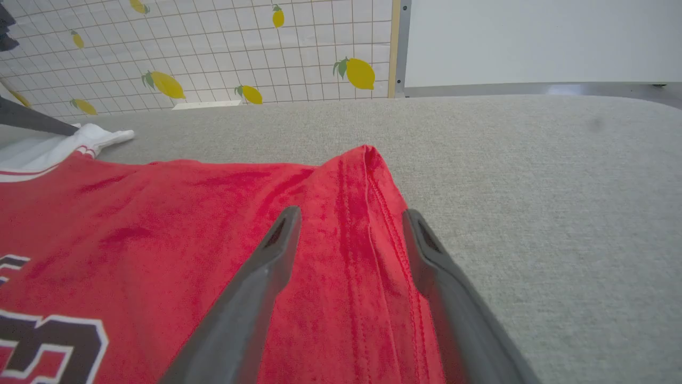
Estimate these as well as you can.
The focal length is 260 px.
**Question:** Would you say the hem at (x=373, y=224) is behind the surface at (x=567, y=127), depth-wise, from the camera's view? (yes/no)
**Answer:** no

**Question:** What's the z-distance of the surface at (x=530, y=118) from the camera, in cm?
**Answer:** Roughly 24.8 cm.

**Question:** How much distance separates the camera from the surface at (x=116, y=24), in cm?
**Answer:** It's about 68.5 cm away.

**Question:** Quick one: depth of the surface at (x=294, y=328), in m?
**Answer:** About 0.116 m.

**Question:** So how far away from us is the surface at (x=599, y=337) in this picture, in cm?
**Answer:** Looks like 11.0 cm.

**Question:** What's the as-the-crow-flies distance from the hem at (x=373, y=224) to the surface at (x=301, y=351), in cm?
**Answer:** About 7.2 cm, straight-line.

